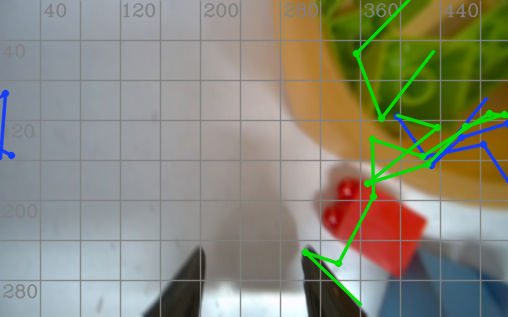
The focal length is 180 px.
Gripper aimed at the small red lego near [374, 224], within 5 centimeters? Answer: no
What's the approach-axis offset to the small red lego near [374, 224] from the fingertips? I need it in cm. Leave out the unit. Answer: 0.5
